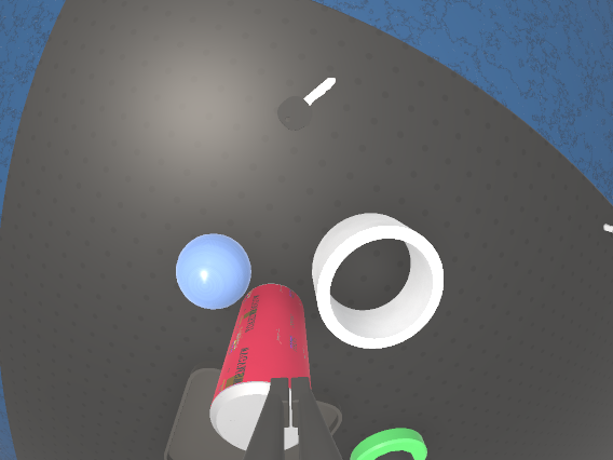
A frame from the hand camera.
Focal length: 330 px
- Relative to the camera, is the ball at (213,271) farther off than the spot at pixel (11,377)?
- No.
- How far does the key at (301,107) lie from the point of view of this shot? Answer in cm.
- 23.6 centimetres.
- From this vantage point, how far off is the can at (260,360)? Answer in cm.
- 15.9 centimetres.
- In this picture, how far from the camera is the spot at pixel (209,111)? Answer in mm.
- 235 millimetres.
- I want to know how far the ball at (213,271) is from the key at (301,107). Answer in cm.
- 13.5 centimetres.
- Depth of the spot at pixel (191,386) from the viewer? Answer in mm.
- 284 millimetres.
